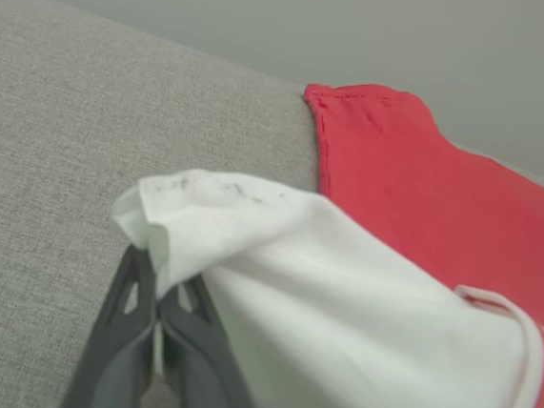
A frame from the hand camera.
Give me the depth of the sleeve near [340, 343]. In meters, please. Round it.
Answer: 0.11
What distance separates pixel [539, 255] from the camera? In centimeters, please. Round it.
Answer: 33
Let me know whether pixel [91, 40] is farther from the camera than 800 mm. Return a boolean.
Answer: False
